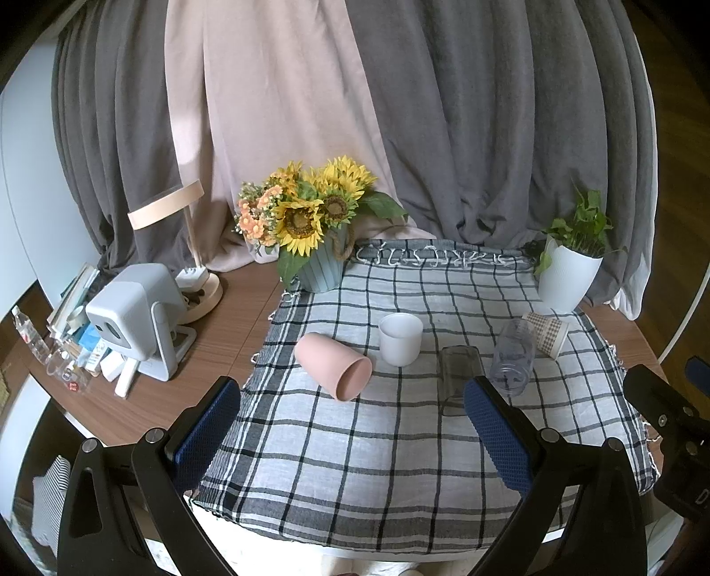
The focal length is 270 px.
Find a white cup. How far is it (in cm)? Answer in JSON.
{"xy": [399, 339], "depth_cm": 37.9}
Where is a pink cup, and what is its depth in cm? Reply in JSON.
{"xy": [333, 365], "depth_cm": 35.1}
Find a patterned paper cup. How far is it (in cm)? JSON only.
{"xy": [547, 331], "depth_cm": 37.2}
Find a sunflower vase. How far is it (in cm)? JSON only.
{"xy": [320, 262], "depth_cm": 52.9}
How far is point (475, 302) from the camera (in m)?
0.521
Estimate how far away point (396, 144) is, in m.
0.532
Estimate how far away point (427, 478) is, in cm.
27.3
